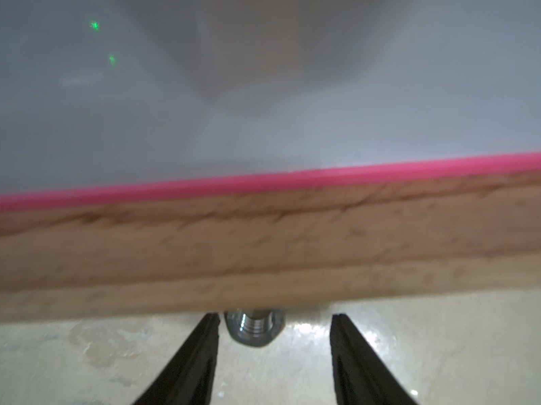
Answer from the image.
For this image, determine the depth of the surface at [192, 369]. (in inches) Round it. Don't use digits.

Three inches

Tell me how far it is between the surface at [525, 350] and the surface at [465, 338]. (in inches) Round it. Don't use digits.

One inch

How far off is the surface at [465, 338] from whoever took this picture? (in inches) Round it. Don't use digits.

Four inches

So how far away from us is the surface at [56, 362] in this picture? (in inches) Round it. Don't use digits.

Four inches

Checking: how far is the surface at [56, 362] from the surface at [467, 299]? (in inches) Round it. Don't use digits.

Eight inches

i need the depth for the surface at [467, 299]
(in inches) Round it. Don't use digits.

Four inches

